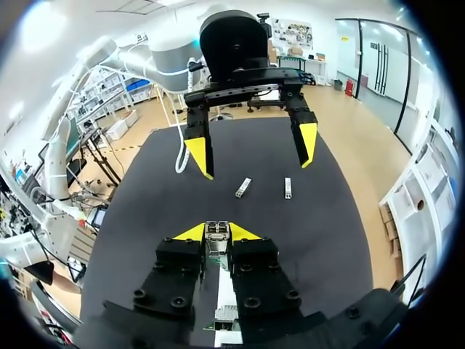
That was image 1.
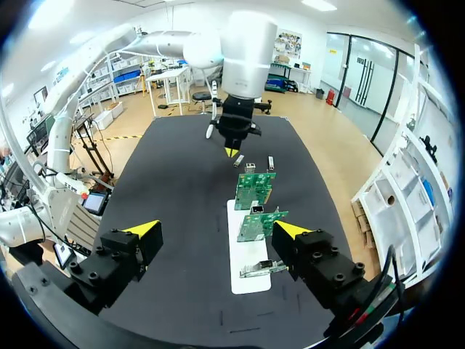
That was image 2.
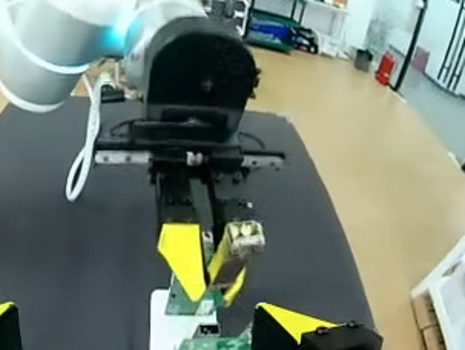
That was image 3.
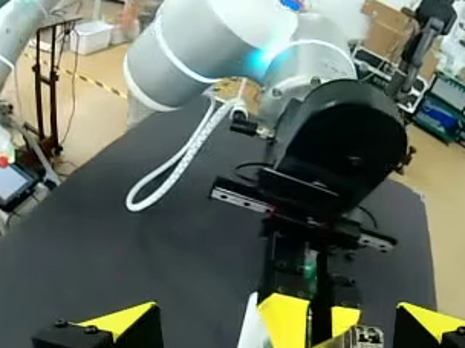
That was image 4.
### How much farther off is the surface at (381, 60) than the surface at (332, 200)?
about 328.9 centimeters

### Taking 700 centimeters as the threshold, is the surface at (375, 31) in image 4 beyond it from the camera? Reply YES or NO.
NO

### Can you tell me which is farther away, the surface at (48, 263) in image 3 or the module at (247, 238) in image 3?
the surface at (48, 263) in image 3

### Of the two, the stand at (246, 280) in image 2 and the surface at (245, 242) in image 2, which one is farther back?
the surface at (245, 242) in image 2

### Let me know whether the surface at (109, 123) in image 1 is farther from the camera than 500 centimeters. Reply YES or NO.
NO

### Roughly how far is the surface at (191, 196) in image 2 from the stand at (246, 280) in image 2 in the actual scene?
about 25.2 centimeters

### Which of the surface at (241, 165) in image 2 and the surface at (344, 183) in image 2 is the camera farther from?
the surface at (344, 183) in image 2

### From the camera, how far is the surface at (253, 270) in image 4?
about 45.7 centimeters

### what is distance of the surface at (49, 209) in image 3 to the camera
about 42.4 centimeters

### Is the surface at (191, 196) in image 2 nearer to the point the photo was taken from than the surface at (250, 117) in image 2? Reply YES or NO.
NO

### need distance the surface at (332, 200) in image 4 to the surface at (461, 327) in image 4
about 14.9 centimeters

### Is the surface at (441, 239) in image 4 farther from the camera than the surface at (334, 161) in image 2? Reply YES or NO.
YES

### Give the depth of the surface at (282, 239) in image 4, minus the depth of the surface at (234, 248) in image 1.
13.6 centimeters

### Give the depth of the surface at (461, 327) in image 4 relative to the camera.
about 6.4 centimeters

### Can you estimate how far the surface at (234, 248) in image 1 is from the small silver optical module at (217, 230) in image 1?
about 3.2 centimeters

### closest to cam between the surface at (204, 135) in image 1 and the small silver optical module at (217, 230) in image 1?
the small silver optical module at (217, 230) in image 1

